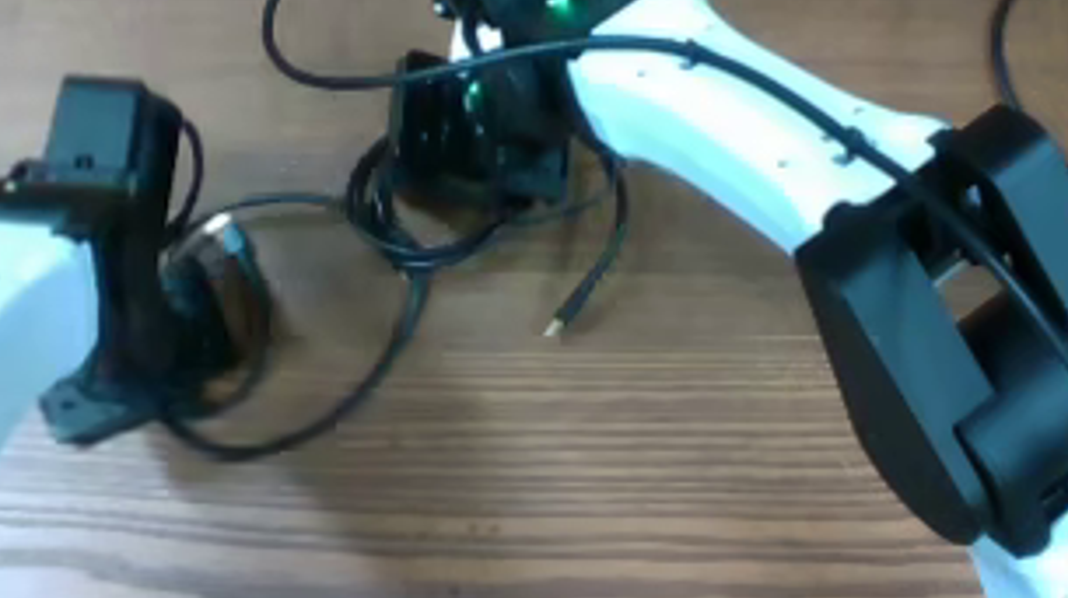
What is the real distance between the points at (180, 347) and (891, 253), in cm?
41.4
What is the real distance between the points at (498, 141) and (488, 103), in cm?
2.0
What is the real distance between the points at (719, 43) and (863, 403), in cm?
16.0
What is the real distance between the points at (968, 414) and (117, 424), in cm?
45.1
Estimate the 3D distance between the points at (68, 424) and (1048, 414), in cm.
48.4
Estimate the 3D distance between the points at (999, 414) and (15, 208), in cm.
38.0
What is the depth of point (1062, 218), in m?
0.52
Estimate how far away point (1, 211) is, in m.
0.63
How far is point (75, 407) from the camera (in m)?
0.80
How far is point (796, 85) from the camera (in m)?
0.59
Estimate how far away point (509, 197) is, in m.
0.85
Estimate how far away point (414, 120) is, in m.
0.83
